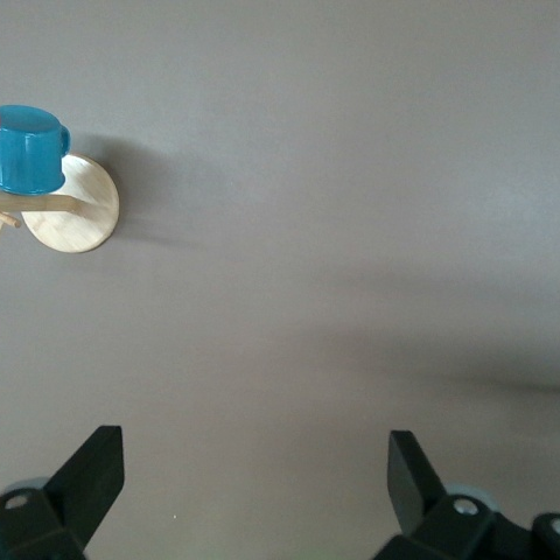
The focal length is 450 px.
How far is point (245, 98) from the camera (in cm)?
58.2
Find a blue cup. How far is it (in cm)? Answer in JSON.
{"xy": [30, 142], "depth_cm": 44.4}
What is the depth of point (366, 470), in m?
0.666
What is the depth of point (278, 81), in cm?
57.7
